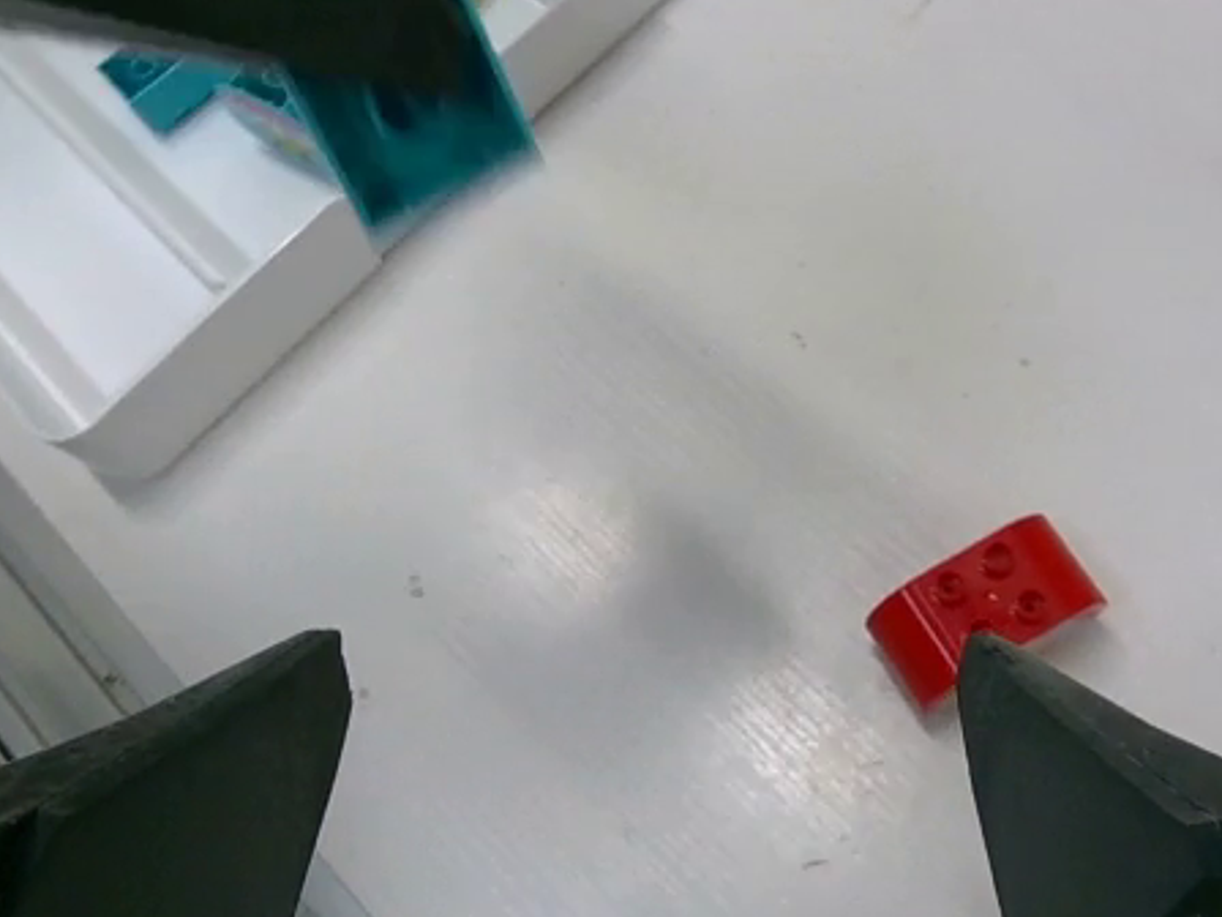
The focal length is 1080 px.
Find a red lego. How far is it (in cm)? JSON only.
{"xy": [1013, 585], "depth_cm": 30.1}
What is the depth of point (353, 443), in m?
0.399
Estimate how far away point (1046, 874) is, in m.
0.113
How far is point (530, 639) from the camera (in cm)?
36.0
